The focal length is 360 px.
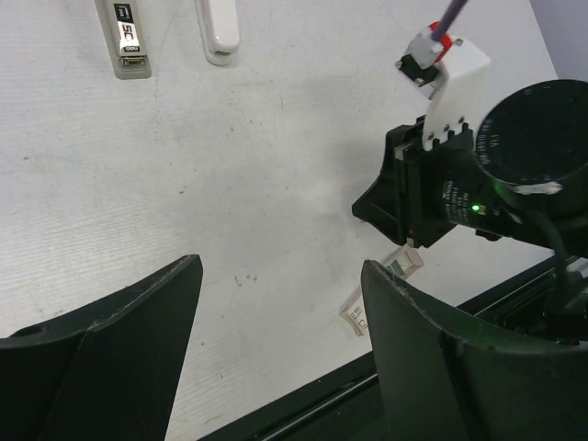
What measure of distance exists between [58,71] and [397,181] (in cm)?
30.6

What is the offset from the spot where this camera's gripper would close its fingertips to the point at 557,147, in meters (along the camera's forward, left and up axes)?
(0.006, -0.120, 0.051)

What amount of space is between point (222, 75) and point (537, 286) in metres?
0.51

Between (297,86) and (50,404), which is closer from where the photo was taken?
(50,404)

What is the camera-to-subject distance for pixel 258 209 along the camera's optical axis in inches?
14.43

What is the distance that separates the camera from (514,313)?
0.48 m

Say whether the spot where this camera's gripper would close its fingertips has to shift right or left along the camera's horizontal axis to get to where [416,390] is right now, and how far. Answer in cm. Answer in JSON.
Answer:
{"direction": "right", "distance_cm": 3.4}

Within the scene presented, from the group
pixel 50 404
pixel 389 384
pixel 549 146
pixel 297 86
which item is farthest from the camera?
pixel 297 86

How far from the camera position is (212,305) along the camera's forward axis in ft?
1.09

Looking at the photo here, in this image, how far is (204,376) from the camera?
319 mm

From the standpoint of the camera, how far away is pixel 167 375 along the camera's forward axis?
11.3 cm

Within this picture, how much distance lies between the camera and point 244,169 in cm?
36.8

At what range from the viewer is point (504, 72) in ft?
1.90

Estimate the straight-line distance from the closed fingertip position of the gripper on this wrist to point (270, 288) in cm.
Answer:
21.3

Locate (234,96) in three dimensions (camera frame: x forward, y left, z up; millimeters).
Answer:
(378, 60, 135)

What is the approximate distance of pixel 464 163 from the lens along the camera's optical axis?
9.98 inches

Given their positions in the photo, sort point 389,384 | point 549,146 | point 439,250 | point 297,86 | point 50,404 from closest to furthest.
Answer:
point 50,404, point 389,384, point 549,146, point 297,86, point 439,250

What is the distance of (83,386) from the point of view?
69 millimetres

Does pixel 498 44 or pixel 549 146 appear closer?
pixel 549 146

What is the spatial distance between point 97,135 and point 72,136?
2.0cm

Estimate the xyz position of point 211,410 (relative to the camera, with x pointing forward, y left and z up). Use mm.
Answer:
(316, 71, -164)

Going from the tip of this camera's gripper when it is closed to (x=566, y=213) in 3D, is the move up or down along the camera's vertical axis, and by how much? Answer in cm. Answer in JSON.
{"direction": "up", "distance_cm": 2.3}

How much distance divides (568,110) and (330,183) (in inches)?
10.29

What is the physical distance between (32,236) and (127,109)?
13.6 cm

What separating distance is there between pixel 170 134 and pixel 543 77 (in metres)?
0.64

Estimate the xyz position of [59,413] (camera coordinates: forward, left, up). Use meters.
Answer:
(0.064, 0.042, -0.034)
